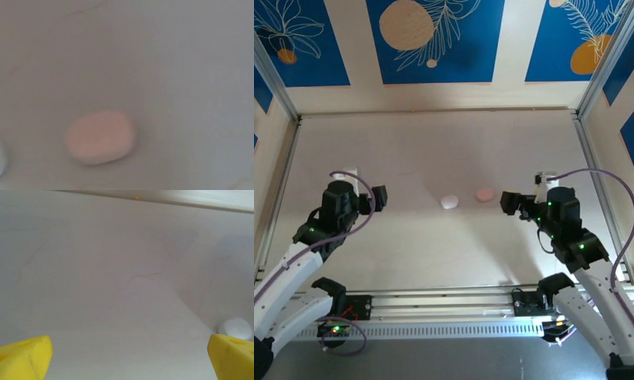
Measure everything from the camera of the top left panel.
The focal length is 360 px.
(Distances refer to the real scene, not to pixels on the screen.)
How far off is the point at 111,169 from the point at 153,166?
0.120ft

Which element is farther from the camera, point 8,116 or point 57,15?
point 57,15

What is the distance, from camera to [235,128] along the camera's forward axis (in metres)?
0.310

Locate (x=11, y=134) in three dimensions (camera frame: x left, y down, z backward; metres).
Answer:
(0.116, 0.040, -0.357)

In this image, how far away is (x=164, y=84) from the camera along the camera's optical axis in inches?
13.63

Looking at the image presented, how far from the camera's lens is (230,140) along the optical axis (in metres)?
0.306

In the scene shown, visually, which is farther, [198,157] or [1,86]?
[1,86]

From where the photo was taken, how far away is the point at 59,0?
0.443 m

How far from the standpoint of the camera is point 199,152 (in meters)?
0.306

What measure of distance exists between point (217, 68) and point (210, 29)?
46mm

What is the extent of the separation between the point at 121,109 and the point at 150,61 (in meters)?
0.058

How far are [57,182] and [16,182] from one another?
41 mm

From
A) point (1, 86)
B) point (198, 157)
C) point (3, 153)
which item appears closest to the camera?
point (198, 157)

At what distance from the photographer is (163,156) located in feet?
1.021

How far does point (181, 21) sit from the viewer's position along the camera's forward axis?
1.249ft

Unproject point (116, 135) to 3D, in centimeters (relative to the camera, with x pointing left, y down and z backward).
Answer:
(0.9, 3.3, -30.3)

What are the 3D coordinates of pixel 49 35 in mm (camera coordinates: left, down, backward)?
(91, -70, -416)

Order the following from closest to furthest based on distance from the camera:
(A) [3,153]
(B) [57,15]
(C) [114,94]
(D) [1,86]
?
(A) [3,153] < (C) [114,94] < (D) [1,86] < (B) [57,15]

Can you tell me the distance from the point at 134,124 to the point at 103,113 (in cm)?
3.2

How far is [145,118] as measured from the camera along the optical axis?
0.332m

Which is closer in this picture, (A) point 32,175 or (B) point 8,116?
(A) point 32,175

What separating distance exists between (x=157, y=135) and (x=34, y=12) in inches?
9.11

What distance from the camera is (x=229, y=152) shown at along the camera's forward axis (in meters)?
0.301
